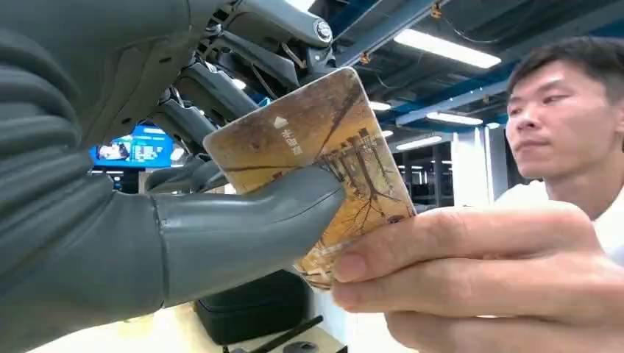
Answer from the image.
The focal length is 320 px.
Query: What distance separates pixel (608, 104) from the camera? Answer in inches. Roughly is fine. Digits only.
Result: 18
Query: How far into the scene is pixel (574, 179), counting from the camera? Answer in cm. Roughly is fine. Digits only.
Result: 50
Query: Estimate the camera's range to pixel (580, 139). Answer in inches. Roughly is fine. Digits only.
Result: 18
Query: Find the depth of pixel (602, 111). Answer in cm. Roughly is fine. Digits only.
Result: 46
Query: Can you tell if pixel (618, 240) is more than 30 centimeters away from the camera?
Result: Yes
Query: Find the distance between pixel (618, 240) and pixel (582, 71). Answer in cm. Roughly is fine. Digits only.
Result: 26
